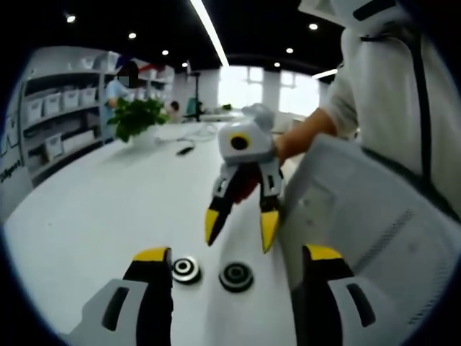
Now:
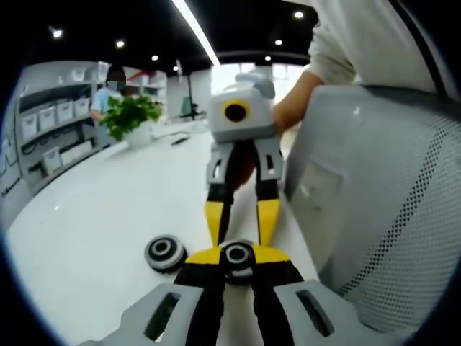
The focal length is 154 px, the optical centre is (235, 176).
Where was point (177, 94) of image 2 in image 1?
[184, 91]
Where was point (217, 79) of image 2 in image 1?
[225, 79]
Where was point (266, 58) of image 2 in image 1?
[276, 65]
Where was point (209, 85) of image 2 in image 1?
[216, 84]
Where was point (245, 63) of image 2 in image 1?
[254, 67]
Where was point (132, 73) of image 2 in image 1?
[141, 65]
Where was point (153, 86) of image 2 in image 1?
[160, 80]
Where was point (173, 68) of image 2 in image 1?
[182, 65]
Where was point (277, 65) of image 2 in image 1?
[286, 72]
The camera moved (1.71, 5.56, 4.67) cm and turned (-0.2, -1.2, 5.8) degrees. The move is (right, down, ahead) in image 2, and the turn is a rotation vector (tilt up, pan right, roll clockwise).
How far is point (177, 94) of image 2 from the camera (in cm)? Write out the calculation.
In image 1: (184, 91)
Lens distortion: too large to triangulate
Depth by eye ≈ 428.3 cm
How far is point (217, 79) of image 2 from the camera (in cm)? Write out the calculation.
In image 1: (225, 79)
Lens distortion: too large to triangulate
Depth by eye ≈ 437.5 cm
